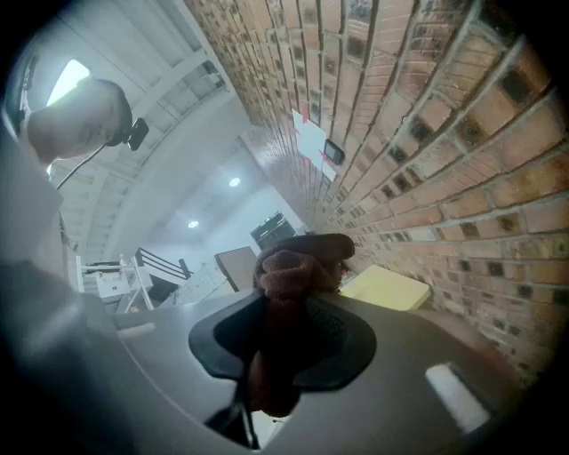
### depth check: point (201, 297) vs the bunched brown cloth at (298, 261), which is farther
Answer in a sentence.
From the camera's viewpoint, the farther of point (201, 297) and the bunched brown cloth at (298, 261) is point (201, 297).

